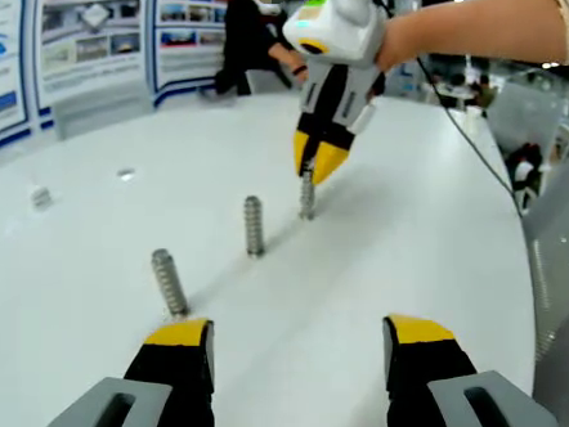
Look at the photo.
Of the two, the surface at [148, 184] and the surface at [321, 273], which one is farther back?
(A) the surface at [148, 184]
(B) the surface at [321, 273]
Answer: A
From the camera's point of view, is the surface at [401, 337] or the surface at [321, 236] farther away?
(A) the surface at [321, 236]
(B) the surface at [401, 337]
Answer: A
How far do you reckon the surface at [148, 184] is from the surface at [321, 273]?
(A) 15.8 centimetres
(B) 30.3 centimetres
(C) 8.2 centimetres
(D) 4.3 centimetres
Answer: B
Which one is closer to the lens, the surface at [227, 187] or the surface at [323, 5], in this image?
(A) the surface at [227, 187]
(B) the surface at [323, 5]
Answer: B
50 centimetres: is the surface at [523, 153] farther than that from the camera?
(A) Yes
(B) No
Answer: A
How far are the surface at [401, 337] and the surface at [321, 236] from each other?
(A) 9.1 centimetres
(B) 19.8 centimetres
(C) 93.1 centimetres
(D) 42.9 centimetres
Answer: B
